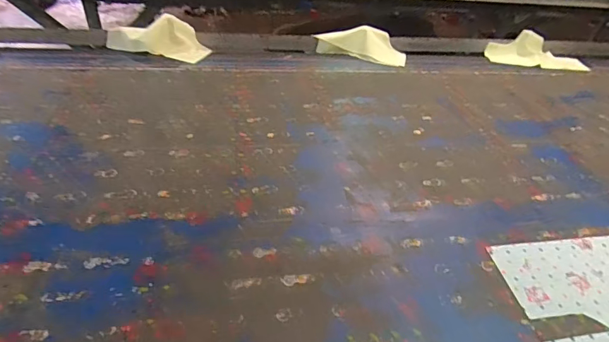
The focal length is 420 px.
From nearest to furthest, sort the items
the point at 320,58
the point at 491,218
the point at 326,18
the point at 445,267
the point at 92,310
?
1. the point at 92,310
2. the point at 445,267
3. the point at 491,218
4. the point at 320,58
5. the point at 326,18

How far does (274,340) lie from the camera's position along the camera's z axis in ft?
1.693

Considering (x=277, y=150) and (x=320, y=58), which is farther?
(x=320, y=58)

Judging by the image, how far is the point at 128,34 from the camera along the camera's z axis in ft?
3.483

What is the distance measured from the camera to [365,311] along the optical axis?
55.6 cm

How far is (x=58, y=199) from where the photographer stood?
0.658 metres

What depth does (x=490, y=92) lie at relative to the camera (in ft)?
3.468

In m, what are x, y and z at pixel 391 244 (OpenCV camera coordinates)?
(0.135, 0.114, 0.645)

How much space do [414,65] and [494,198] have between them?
0.515m

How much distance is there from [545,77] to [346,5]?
1.088m

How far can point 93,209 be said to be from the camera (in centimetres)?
64.9

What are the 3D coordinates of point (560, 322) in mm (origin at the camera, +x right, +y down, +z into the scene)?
(350, 208, 568)

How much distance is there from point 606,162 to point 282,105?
2.276 ft

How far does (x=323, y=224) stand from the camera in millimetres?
661

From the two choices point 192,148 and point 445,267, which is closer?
point 445,267

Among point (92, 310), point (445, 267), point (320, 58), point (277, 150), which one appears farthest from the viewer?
point (320, 58)

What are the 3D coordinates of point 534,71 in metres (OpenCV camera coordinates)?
(0.651, -0.281, 1.174)

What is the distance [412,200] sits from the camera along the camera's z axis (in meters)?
0.724

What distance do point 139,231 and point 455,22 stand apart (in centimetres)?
181.9

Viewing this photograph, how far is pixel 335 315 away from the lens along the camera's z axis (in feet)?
1.795

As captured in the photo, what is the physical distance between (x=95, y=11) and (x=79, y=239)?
1440 mm

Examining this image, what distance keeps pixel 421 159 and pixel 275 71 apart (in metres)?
0.431

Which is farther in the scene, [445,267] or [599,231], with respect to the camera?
[599,231]
